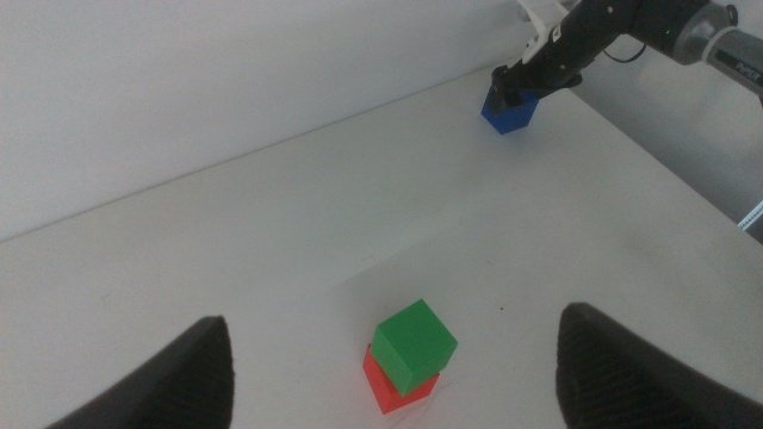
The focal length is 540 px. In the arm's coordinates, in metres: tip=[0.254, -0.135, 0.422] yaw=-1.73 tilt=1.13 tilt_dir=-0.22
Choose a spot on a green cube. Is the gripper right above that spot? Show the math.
Green cube: at (414, 343)
Going straight down, the gripper lands: below the picture
Error right in the picture ~ 0.048 m
Error up in the picture ~ 0.159 m
Picture right, in the arm's axes = (cos(yaw), sin(yaw)) = (cos(-1.73), sin(-1.73)) = (-0.159, -0.987)
Picture up, in the arm's axes = (-sin(yaw), cos(yaw)) = (0.987, -0.159)
Move = error right * picture right + error up * picture up = 0.048 * (-0.159, -0.987) + 0.159 * (0.987, -0.159) = (0.149, -0.073) m
Goal = tip + move = (0.254, -0.135) + (0.149, -0.073) = (0.403, -0.208) m
Length of the move = sqrt(0.149**2 + (-0.073)**2) = 0.166 m
Lined up (within 0.02 m)? 0.166 >= 0.02, so no
